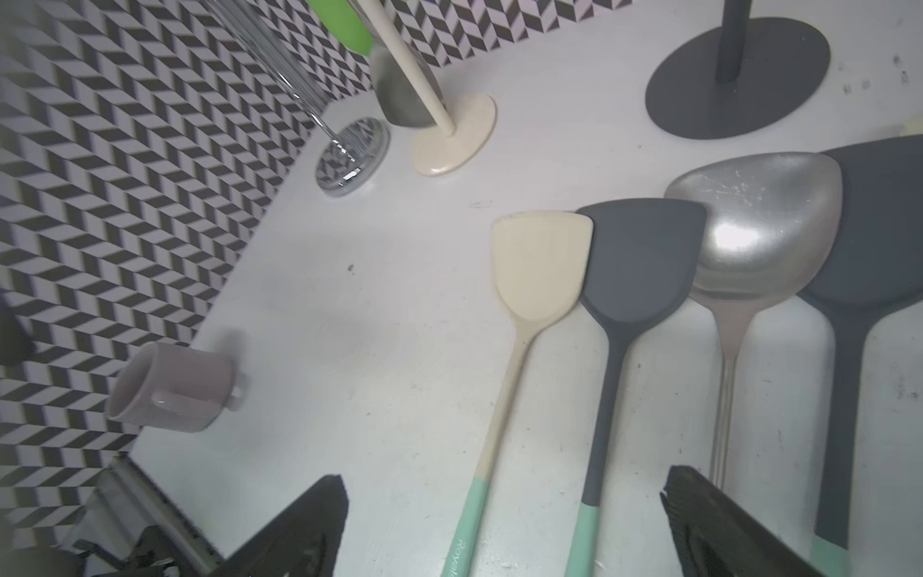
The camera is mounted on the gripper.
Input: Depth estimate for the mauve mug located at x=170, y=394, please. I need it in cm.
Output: 38.9
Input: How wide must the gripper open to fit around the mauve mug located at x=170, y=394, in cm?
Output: 10.3
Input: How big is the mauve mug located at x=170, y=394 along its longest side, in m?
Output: 0.154
